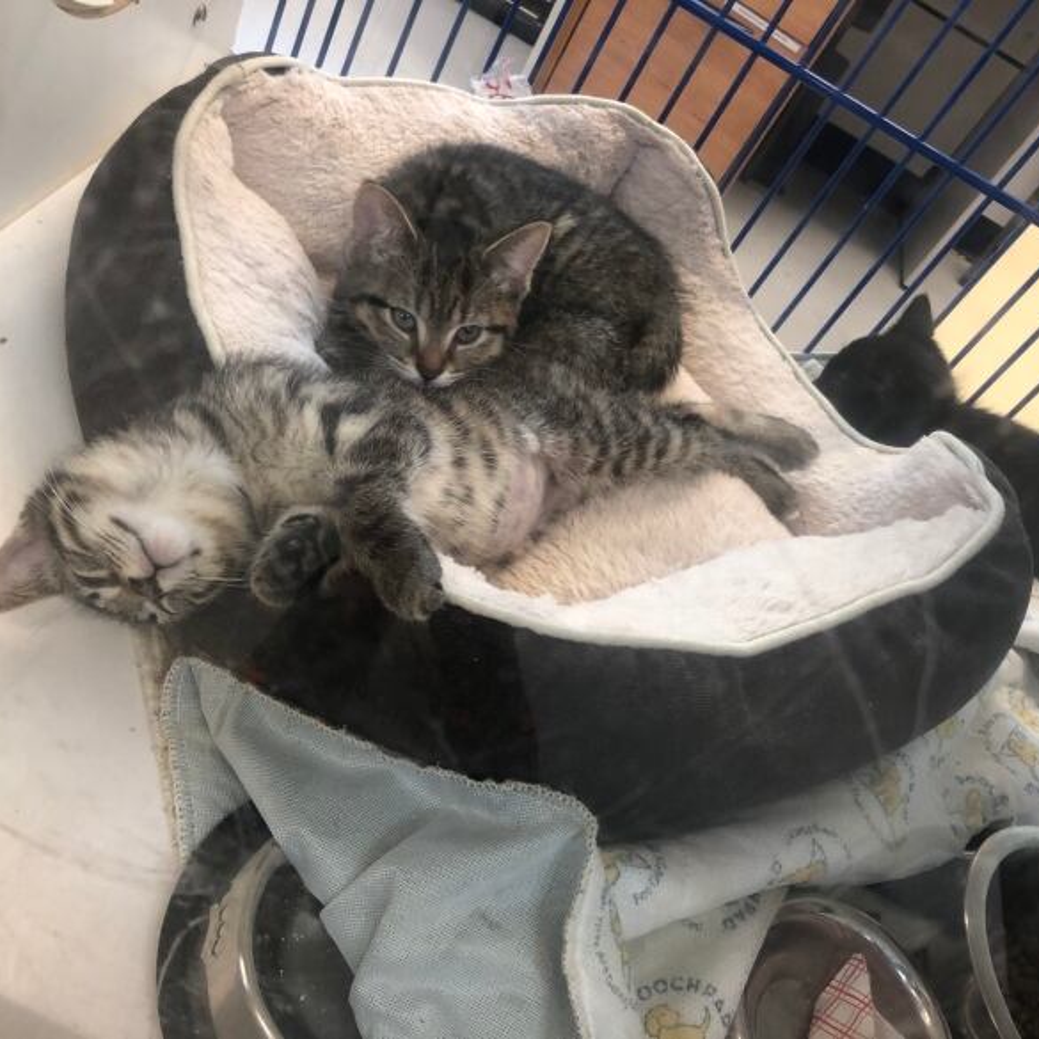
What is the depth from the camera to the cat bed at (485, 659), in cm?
41.7
